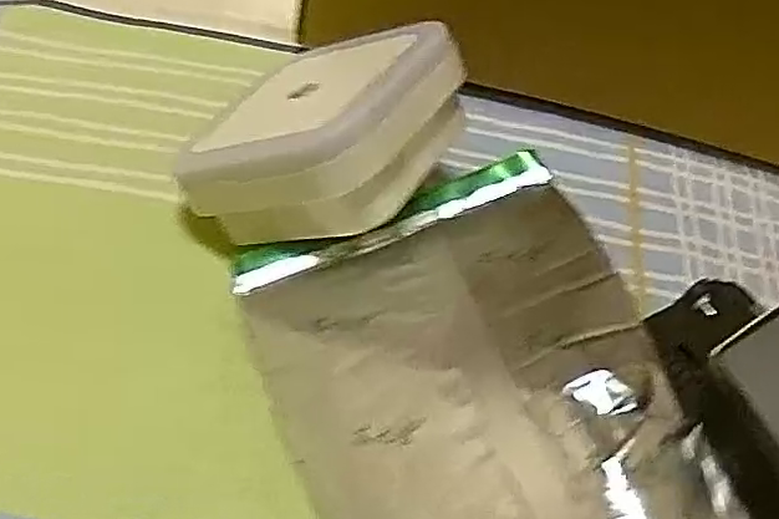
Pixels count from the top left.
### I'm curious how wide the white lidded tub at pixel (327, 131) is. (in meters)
0.07

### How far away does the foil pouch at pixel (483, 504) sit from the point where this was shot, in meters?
0.18

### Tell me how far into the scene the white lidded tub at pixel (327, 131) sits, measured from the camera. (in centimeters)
20

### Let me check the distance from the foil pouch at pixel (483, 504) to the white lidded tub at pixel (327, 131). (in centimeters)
9

